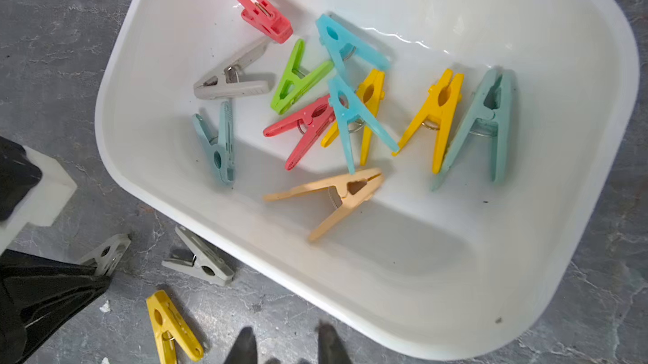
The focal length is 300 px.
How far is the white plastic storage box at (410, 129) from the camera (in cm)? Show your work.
True size ≈ 24.3 cm
Edges: (126, 16), (595, 203)
Size in the image = √((595 - 126)² + (203 - 16)²) = 505 px
Distance = focal length × true size / size in the image = 300 × 24.3 / 505 = 14.4 cm
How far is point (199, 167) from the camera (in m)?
0.230
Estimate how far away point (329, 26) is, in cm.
19.9
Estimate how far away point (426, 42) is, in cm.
18.7
